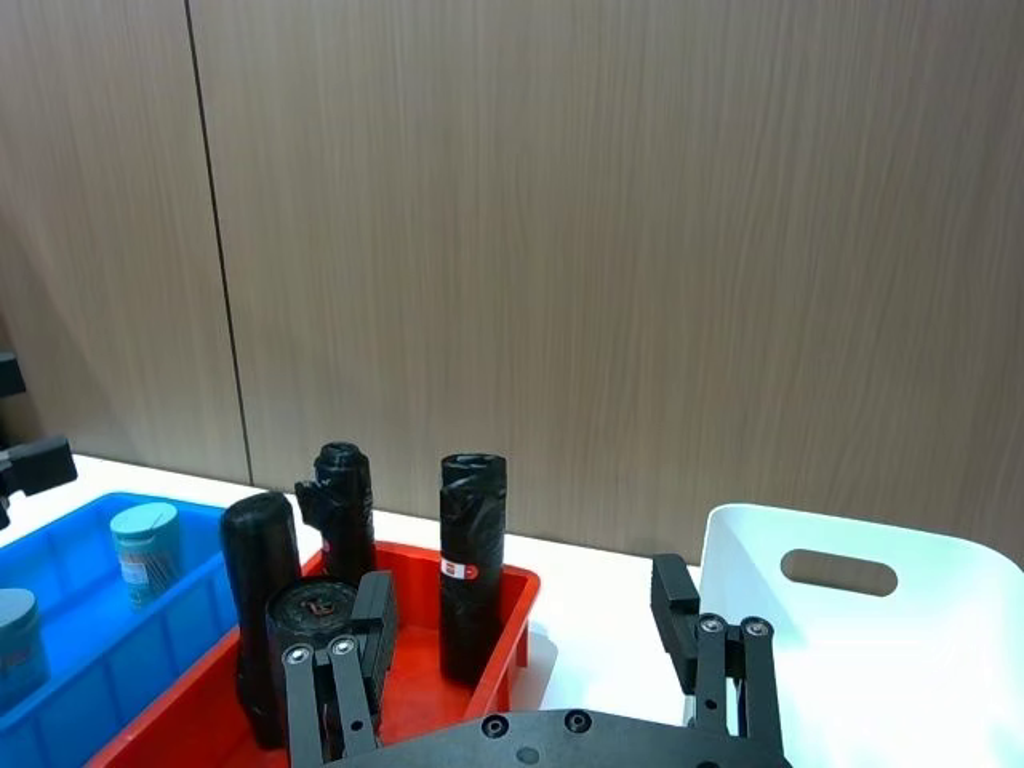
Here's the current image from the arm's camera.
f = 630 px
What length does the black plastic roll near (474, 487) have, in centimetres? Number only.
16.5

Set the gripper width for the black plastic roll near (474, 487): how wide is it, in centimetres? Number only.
4.0

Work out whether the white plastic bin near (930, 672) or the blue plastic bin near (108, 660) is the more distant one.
white plastic bin

